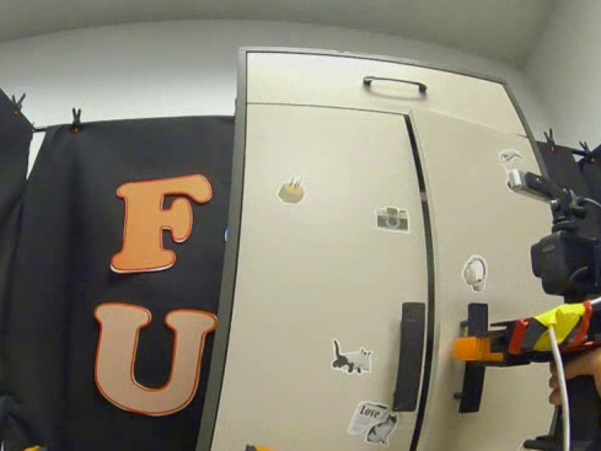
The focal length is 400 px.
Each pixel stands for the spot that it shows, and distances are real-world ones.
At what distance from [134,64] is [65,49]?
0.51 meters

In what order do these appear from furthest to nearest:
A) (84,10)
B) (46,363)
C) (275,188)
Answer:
(84,10) > (46,363) > (275,188)

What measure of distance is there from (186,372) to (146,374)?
0.10m

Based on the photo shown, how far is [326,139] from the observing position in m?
0.59

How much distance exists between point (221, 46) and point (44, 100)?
986 mm

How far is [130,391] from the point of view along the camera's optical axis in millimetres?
828

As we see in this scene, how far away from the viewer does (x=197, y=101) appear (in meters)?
1.69

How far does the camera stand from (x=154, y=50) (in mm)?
1814

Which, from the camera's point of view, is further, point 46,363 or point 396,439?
point 46,363

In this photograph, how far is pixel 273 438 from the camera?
1.354 feet

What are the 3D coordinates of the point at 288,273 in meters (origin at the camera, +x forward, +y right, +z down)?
(0.495, -0.014, 0.068)

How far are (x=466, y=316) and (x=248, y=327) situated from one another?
0.31 m

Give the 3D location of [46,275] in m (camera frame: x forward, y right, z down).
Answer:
(0.858, -0.656, 0.146)

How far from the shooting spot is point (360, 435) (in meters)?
0.43

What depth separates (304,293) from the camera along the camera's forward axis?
48.6 cm

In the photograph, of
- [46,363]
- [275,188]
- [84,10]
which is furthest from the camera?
[84,10]

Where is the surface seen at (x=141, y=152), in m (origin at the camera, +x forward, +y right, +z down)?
(1.090, -0.460, -0.256)

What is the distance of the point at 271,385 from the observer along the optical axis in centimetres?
43.7

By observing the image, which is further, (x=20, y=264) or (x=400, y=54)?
(x=400, y=54)

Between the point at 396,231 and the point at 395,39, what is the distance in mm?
2025

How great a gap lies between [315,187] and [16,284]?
81.8cm

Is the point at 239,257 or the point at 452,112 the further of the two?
the point at 452,112

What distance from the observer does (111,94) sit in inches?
65.49
